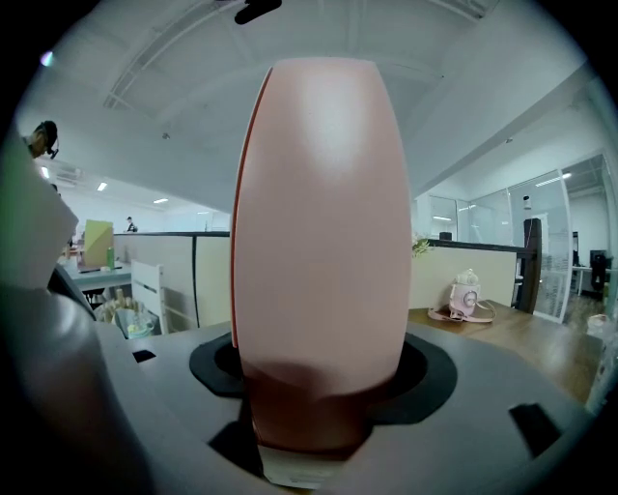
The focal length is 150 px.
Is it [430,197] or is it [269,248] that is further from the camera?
[430,197]

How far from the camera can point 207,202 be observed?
4036 mm

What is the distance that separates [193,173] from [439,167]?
559.5 cm

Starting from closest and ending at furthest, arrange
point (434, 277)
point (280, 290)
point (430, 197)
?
point (280, 290) < point (434, 277) < point (430, 197)

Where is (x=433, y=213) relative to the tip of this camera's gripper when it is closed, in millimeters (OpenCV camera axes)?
(2729, -826, 2679)

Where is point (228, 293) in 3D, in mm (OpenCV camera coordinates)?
(-381, 205, 564)

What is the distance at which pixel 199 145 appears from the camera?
258.7 cm

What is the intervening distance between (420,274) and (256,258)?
0.616 m

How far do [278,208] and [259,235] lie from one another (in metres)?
0.015

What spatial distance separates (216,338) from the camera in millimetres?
61

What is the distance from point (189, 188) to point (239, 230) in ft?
17.074

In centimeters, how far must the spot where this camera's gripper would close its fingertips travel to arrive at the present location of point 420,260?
56.6

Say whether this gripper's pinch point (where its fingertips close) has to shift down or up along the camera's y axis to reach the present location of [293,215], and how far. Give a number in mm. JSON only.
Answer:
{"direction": "up", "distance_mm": 67}

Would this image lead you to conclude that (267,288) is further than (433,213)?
No

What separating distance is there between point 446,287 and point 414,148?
3.026 metres

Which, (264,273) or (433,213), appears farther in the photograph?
(433,213)

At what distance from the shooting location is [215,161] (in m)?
3.253

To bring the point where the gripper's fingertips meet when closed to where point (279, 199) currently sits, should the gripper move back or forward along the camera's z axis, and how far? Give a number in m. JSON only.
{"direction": "back", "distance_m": 0.043}

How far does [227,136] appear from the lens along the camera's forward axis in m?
2.598

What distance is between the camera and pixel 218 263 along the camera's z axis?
1.877 feet

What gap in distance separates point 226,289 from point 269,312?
2.118ft

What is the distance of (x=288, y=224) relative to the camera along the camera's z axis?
0.207ft

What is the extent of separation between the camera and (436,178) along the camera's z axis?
1844 mm

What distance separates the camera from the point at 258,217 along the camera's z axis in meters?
0.063

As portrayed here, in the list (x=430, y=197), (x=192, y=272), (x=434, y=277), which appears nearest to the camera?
(x=434, y=277)

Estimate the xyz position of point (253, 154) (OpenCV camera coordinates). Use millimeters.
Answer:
(-30, -45, 61)

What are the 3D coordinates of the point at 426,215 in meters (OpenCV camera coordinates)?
(2.428, -0.689, 2.699)
